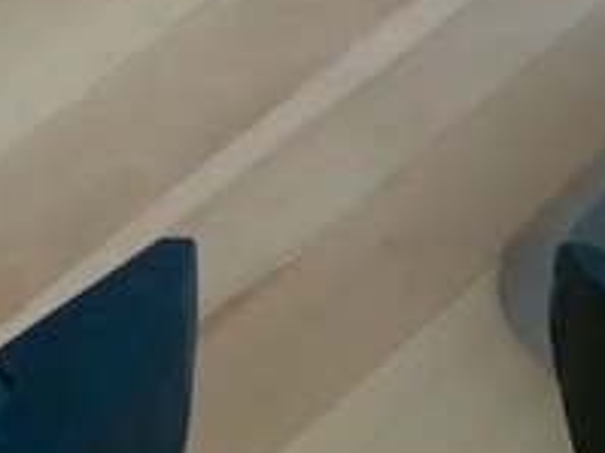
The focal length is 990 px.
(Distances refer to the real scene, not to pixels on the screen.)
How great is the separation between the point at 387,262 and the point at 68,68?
137 mm

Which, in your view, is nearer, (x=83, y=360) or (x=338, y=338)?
(x=83, y=360)

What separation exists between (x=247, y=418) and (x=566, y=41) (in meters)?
0.187

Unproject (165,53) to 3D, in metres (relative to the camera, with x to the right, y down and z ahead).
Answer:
(-0.051, -0.065, 0.361)

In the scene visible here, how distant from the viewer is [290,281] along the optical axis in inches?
14.21

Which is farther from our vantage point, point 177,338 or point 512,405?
point 512,405

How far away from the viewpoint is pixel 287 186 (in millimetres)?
363

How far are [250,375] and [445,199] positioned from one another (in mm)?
96

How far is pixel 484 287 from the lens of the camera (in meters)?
0.369

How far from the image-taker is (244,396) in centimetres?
35.6

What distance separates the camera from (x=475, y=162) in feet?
1.222

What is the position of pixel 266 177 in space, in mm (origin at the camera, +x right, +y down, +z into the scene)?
(-14, -18, 363)

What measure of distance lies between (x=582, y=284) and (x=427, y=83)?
0.926 ft

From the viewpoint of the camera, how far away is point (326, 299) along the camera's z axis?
362 mm

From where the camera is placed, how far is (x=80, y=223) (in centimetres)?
35.3

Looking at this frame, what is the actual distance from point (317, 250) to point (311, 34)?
3.20 inches

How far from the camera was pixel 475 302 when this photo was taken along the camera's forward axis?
1.209ft

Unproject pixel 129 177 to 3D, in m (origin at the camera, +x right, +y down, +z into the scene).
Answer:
(-0.063, -0.018, 0.356)

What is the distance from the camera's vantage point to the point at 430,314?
1.200ft

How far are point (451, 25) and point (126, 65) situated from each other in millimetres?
125
